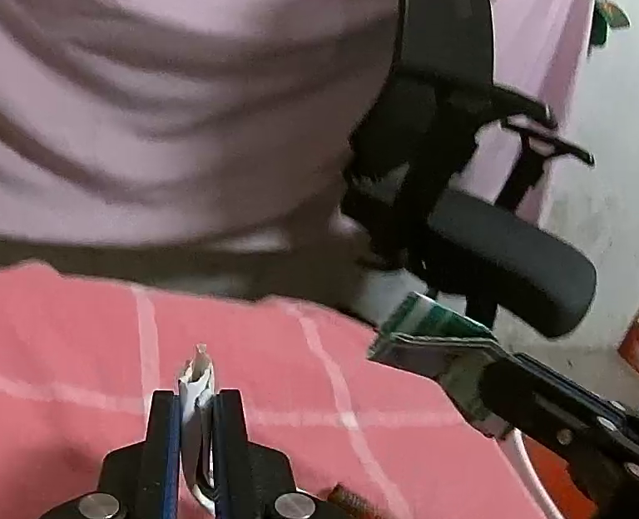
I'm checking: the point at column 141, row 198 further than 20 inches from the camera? yes
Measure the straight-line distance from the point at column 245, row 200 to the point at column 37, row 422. 871 millimeters
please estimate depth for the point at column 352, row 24 948 millimeters
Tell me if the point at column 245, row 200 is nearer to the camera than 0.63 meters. no
